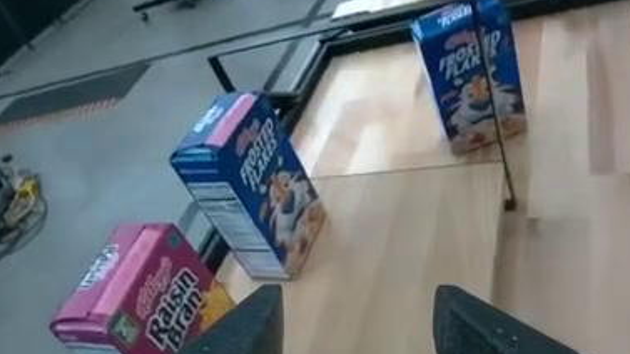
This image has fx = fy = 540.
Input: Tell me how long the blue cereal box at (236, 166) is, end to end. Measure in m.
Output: I'd say 0.130 metres.
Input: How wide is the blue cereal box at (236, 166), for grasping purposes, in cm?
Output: I'd say 7.8 centimetres.
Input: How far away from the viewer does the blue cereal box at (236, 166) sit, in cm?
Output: It's 34.6 centimetres away.
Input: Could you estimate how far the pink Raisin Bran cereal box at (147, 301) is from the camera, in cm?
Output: That's 27.3 centimetres.
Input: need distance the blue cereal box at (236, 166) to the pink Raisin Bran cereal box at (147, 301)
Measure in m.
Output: It comes to 0.110 metres.
